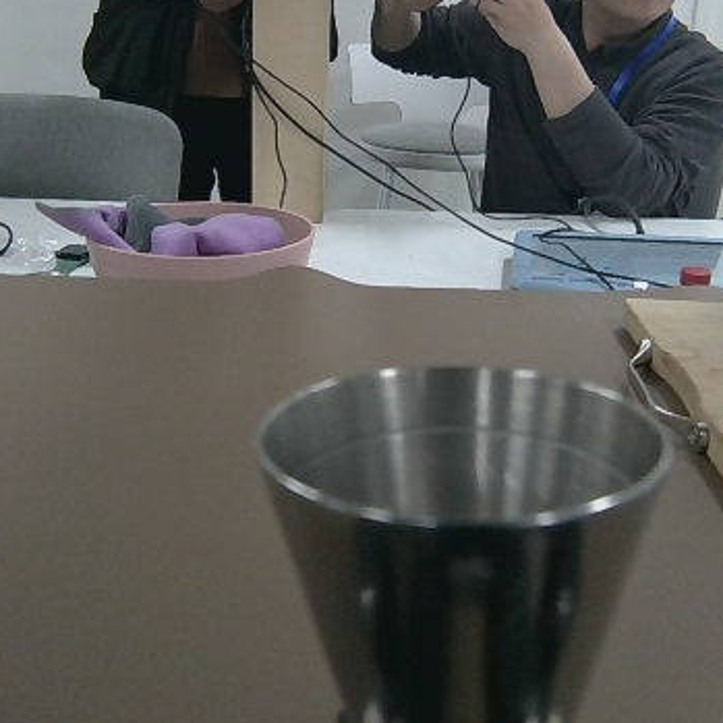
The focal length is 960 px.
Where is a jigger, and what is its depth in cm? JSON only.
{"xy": [485, 570], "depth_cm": 9.9}
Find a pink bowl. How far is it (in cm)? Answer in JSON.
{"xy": [297, 249], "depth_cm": 79.7}
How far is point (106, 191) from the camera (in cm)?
137.7
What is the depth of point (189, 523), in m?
0.37
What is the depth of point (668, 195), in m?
1.35
